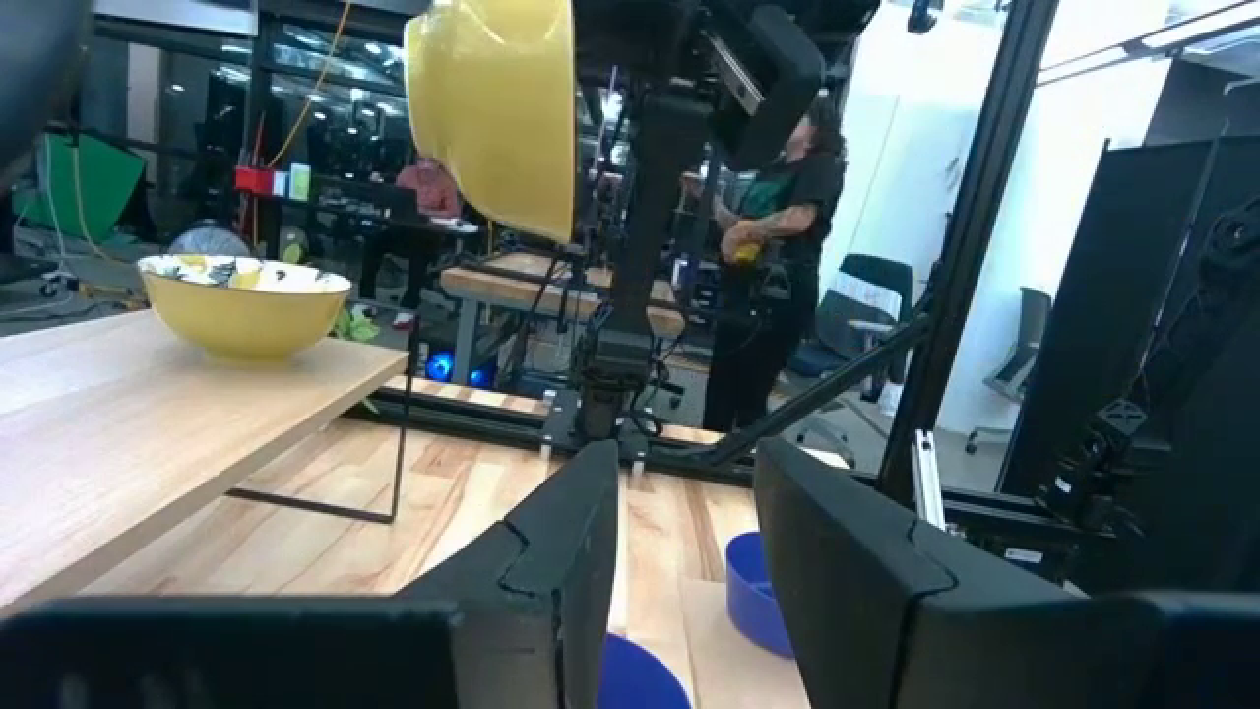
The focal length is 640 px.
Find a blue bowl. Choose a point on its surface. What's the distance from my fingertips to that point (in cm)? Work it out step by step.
Where the fingertips would meet: at (693, 472), depth ≈ 11.0 cm
Blue bowl: at (755, 613), depth ≈ 47.8 cm
Forward = object depth - fingertip depth = 47.8 - 11.0 = 36.8 cm
Right of the fingertips ≈ 8.1 cm
Down from the fingertips ≈ 17.0 cm
Total distance = sqrt(forward^2 + right^2 + down^2) = sqrt(36.8^2 + 8.1^2 + 17.0^2) = 41.3 cm
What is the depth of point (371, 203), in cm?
362.2
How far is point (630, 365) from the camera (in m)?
0.701
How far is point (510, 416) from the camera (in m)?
0.826
